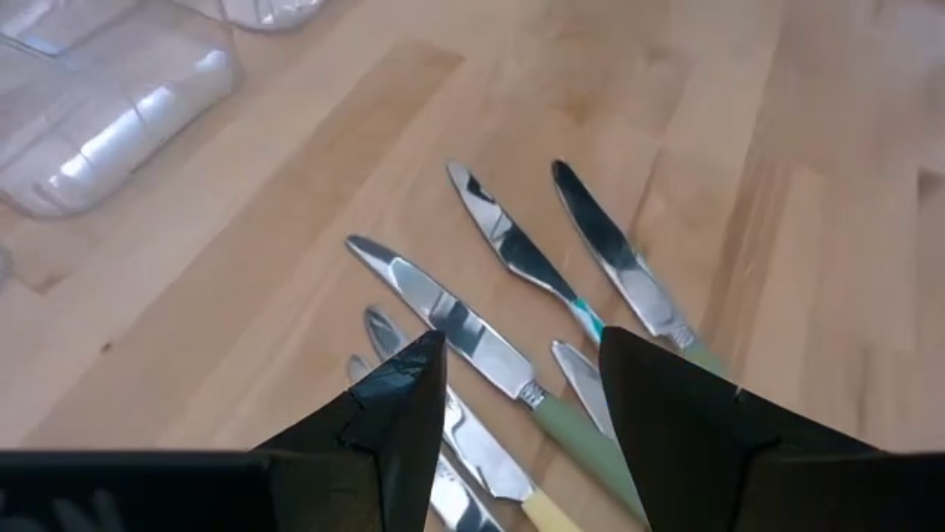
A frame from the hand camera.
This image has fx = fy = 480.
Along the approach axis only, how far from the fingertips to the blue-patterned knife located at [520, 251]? It's 13.0 centimeters.
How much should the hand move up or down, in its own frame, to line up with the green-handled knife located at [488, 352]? The up/down move of the end effector in its own frame that lines it up with the green-handled knife located at [488, 352] is 5.0 centimeters down.
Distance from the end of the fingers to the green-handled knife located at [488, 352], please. Around 10.1 centimeters to the green-handled knife located at [488, 352].
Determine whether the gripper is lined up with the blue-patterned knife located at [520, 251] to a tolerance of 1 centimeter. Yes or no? no
